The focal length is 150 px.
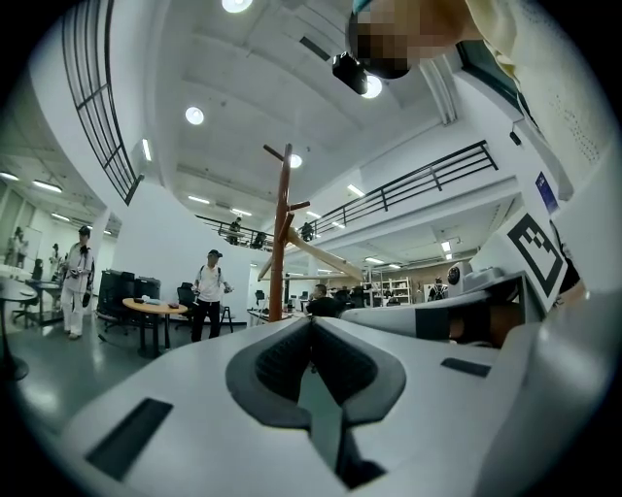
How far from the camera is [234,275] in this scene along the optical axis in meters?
4.344

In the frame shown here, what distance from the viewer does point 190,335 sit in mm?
2508

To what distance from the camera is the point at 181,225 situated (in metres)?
3.503

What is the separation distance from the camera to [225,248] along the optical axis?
14.415ft

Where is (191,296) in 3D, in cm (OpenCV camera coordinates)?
(-319.2, 137.7, 322.1)

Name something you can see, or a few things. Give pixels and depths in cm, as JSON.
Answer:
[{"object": "stand", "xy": [283, 243], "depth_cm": 40.8}]

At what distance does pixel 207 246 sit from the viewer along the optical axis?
3.983 metres

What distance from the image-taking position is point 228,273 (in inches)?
166.51

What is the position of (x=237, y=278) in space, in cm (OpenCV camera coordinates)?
(-233.3, 104.4, 438.8)

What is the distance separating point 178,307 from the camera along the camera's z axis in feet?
6.037

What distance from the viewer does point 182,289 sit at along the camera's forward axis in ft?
10.133
